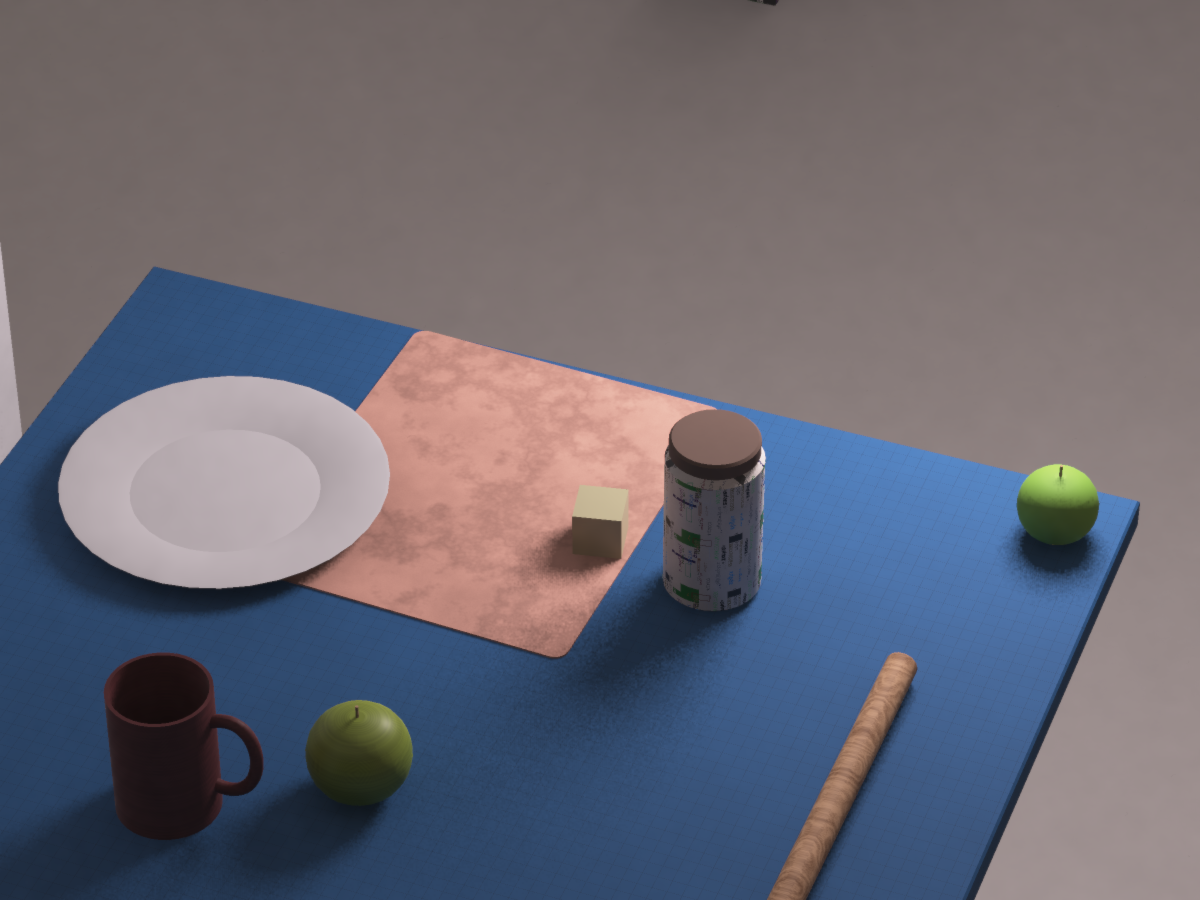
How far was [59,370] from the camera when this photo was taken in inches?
185.03

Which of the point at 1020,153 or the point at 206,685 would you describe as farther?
the point at 1020,153

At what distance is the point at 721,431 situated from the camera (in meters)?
3.122

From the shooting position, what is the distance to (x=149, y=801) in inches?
116.96

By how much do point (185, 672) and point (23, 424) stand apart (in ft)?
5.526

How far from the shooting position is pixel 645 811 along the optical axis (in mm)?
3017

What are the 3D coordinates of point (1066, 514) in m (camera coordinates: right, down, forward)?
(0.361, 0.050, 3.208)

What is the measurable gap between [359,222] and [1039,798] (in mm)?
1216

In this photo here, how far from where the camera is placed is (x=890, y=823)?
3.008 metres

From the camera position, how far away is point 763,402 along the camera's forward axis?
4.656 m

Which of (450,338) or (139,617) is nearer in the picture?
(139,617)

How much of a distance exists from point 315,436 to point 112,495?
0.567ft

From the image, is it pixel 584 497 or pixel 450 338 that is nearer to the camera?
pixel 584 497

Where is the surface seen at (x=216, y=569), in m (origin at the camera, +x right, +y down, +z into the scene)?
(-0.296, 0.092, 3.203)

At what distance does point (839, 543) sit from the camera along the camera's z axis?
3248 millimetres

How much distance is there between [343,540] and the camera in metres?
3.226

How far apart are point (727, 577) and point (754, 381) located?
1539 mm
